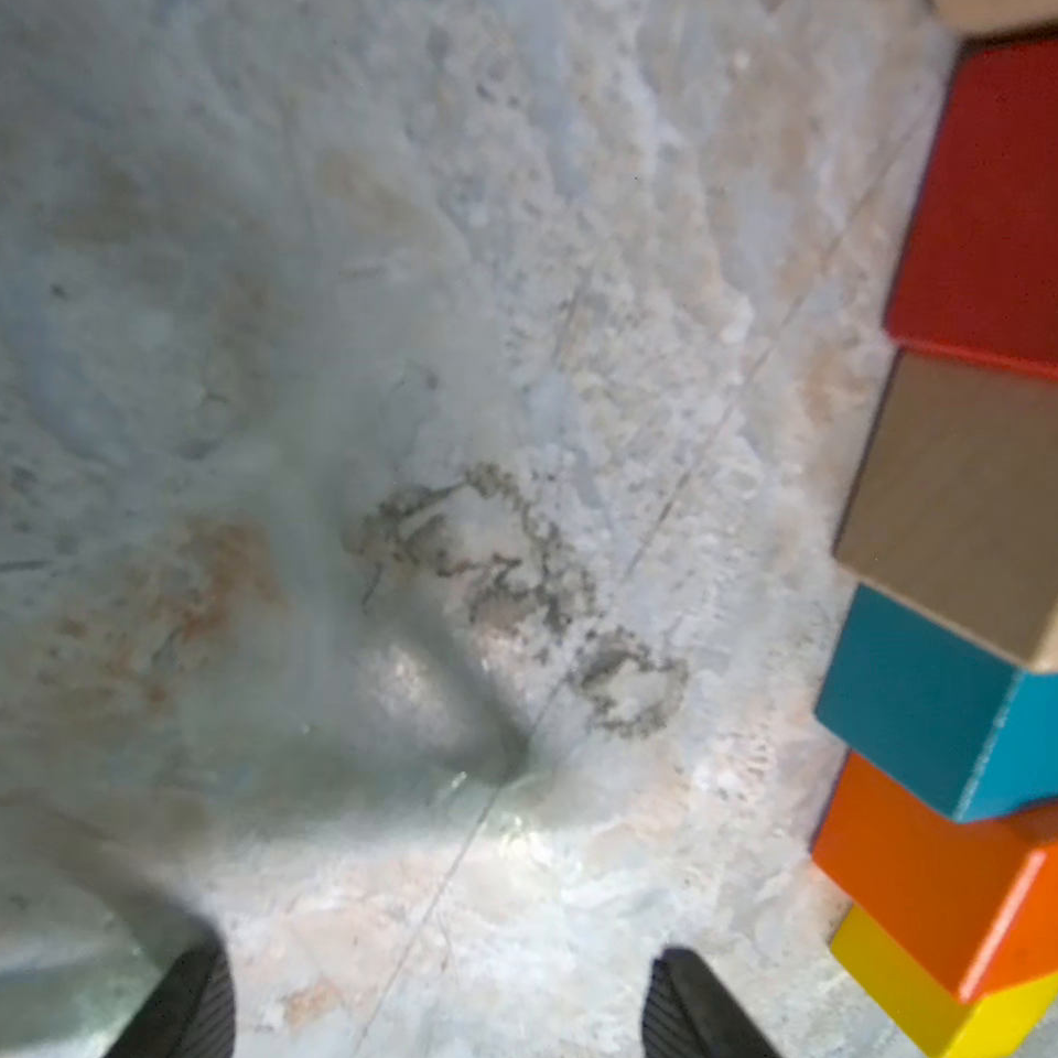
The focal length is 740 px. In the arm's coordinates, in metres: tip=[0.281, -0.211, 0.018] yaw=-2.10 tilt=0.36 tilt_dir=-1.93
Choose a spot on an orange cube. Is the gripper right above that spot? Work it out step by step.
Orange cube: pixel (993, 897)
Where the gripper would land: (408, 918)
Offset right in the picture ≈ 0.077 m
Offset up in the picture ≈ 0.003 m
Picture right, in the arm's axes = (cos(yaw), sin(yaw)) = (cos(-2.10), sin(-2.10)) = (-0.505, -0.863)
Picture up, in the arm's axes = (-sin(yaw), cos(yaw)) = (0.863, -0.505)
Move = offset right × picture right + offset up × picture up = 0.077 × (-0.505, -0.863) + 0.003 × (0.863, -0.505) = (-0.036, -0.068) m
New position = tip + move = (0.281, -0.211) + (-0.036, -0.068) = (0.245, -0.279) m
Distance to move = √((-0.036)² + (-0.068)²) = 0.077 m
Lined up (within 0.02 m)? 0.077 ≥ 0.02, so no
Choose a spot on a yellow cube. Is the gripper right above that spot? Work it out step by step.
Yellow cube: pixel (964, 1035)
Where the gripper would land: (408, 918)
Offset right in the picture ≈ 0.083 m
Offset up in the picture ≈ -0.027 m
Picture right, in the arm's axes = (cos(yaw), sin(yaw)) = (cos(-2.10), sin(-2.10)) = (-0.505, -0.863)
Picture up, in the arm's axes = (-sin(yaw), cos(yaw)) = (0.863, -0.505)
Move = offset right × picture right + offset up × picture up = 0.083 × (-0.505, -0.863) + (-0.027) × (0.863, -0.505) = (-0.065, -0.058) m
New position = tip + move = (0.281, -0.211) + (-0.065, -0.058) = (0.216, -0.269) m
Distance to move = √((-0.065)² + (-0.058)²) = 0.087 m
Lined up (within 0.02 m)? 0.087 ≥ 0.02, so no
